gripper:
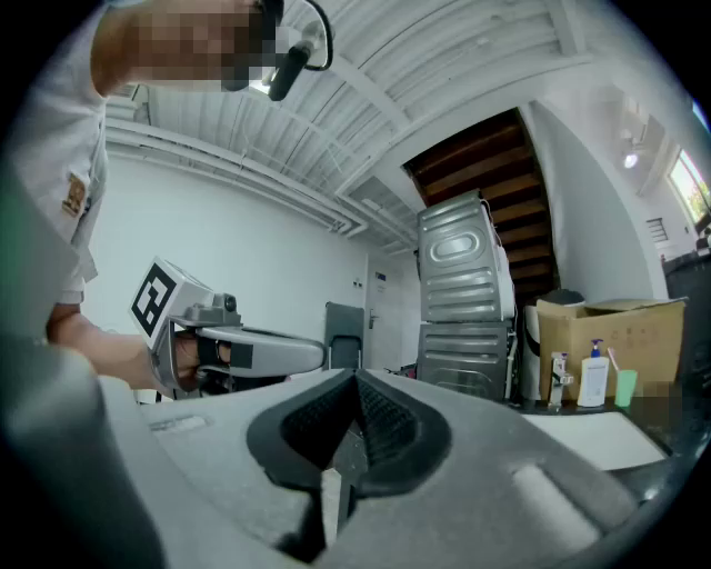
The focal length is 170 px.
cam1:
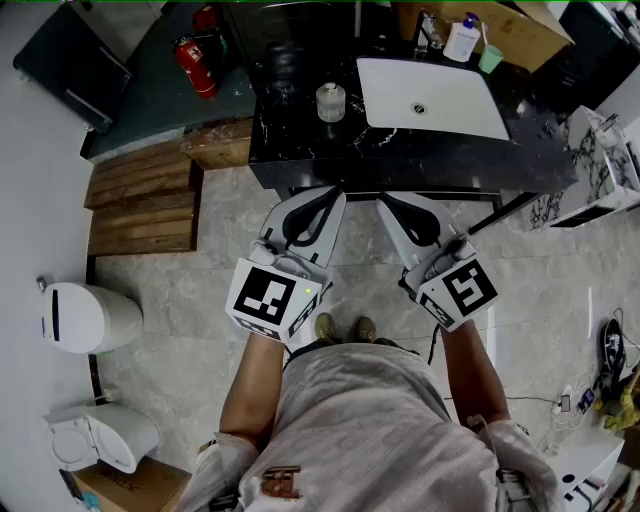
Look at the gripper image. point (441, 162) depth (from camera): 1.40 m
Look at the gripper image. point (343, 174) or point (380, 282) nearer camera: Point (343, 174)
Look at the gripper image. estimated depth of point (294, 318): 1.90 m
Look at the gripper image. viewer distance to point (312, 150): 1.59 m
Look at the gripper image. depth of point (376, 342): 2.78 m
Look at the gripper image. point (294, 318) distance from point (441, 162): 2.37 m
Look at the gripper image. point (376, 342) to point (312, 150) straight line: 2.93 m
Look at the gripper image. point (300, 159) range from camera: 1.70 m
